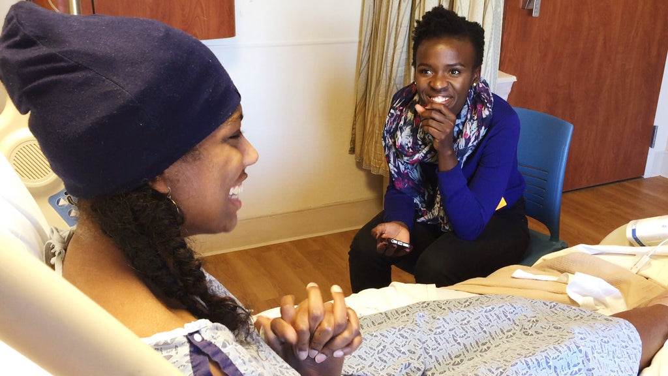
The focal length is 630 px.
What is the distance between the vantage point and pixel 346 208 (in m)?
2.93

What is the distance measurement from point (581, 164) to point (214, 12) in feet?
7.43

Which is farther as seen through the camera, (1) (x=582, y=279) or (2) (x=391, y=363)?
(1) (x=582, y=279)

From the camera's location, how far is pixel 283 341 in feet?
3.23

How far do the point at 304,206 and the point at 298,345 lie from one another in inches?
75.1

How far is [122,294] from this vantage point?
2.48ft

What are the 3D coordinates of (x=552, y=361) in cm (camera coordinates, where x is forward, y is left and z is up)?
(115, -40, -32)

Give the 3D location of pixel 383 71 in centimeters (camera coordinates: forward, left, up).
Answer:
(251, -20, 46)

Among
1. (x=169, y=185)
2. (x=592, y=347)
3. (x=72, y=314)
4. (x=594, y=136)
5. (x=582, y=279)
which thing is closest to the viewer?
(x=72, y=314)

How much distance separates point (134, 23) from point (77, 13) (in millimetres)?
957

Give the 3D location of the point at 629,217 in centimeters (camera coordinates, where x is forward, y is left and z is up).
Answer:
(307, -143, -14)

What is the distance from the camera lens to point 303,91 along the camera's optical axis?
8.57 ft

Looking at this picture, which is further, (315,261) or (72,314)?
(315,261)

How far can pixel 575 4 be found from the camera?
117 inches

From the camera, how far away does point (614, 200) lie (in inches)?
129

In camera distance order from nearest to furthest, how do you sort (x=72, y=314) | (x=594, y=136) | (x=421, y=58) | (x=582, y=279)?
(x=72, y=314), (x=582, y=279), (x=421, y=58), (x=594, y=136)

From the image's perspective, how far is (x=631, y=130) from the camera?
134 inches

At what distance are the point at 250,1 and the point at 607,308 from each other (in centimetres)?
165

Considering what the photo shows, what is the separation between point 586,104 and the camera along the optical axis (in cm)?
322

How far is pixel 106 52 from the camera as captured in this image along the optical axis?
683 mm

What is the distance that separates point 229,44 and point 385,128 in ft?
2.63

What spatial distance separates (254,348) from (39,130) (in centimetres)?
40

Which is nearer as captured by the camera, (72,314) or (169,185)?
(72,314)
